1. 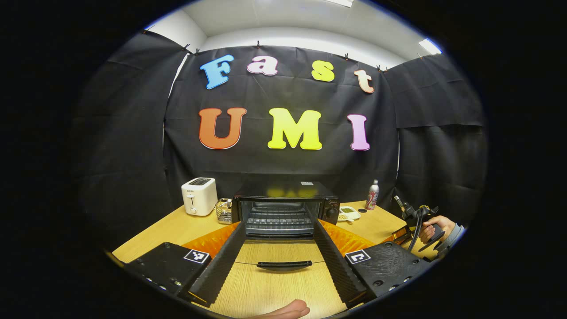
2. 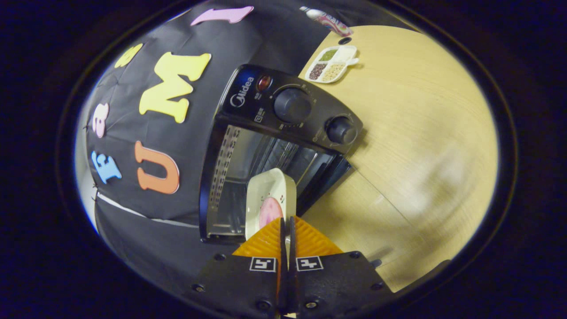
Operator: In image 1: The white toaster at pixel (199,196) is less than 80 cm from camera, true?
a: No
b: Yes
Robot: b
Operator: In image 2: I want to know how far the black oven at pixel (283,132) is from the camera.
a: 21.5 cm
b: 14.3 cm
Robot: b
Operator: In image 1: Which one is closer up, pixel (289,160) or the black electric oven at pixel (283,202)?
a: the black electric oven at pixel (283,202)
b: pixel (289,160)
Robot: a
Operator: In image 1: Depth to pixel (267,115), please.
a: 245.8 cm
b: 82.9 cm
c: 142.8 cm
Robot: b
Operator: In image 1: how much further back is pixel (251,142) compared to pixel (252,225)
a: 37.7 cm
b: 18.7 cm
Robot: a
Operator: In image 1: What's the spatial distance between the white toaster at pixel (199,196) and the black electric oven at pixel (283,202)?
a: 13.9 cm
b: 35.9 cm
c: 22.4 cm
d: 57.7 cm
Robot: b
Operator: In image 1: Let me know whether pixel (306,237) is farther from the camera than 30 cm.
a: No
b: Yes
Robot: b
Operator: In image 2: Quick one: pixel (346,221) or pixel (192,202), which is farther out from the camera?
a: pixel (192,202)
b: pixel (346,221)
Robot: a
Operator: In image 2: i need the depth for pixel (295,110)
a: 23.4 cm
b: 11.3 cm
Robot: b
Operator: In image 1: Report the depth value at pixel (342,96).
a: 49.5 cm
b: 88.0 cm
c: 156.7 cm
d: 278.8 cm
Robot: b
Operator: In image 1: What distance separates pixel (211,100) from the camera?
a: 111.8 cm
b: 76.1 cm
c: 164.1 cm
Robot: b
